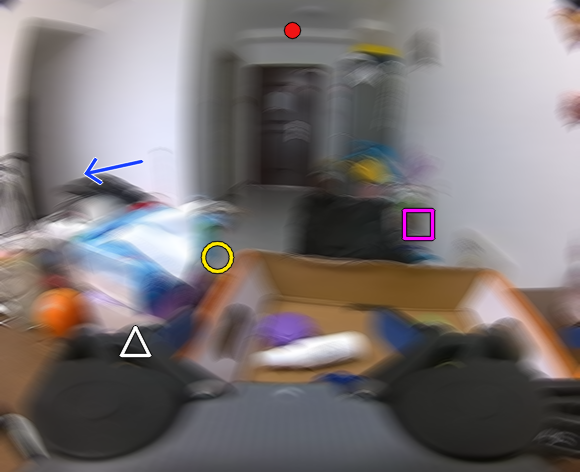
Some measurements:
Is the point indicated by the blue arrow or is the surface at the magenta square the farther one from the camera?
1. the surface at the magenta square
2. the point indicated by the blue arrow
2.
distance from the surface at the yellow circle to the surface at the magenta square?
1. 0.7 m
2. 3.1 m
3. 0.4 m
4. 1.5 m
4.
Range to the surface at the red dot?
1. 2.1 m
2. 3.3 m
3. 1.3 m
2.
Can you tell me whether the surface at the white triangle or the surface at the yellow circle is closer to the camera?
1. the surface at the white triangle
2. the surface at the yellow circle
1.
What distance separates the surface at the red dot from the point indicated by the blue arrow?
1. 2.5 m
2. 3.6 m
2.
